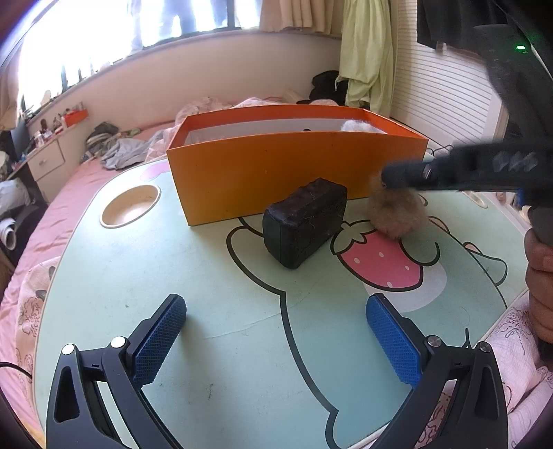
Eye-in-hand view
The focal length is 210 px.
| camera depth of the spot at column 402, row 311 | 10.7 cm |
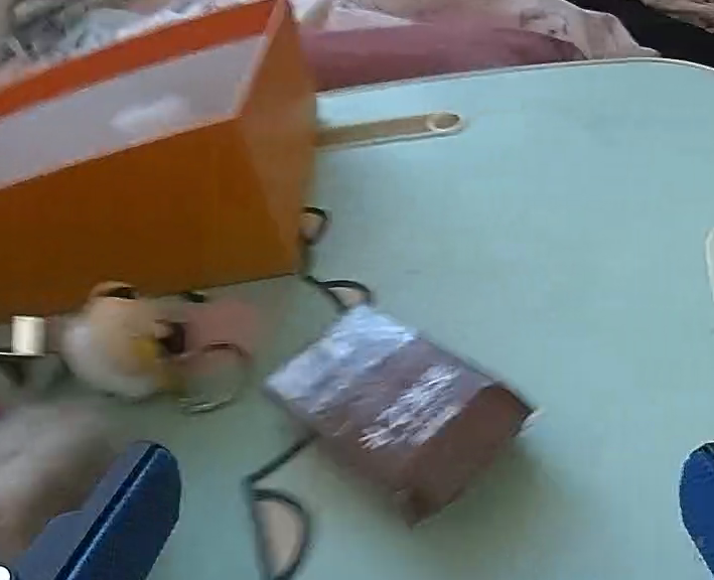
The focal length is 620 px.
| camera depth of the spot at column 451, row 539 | 14.0 cm |
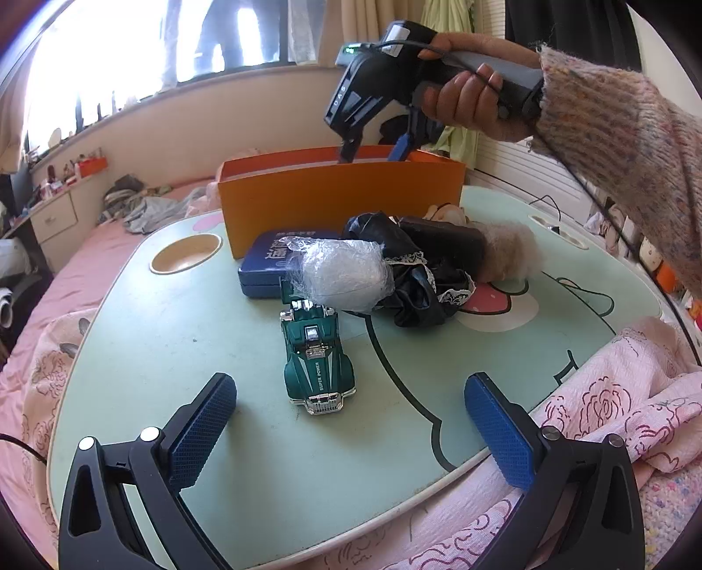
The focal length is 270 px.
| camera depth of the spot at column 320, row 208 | 20.9 cm |
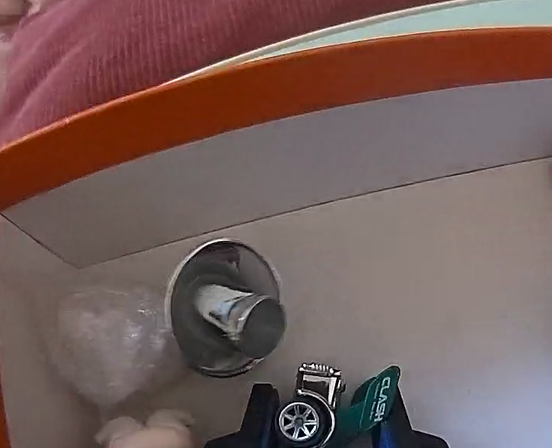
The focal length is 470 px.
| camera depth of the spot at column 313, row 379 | 10.9 cm |
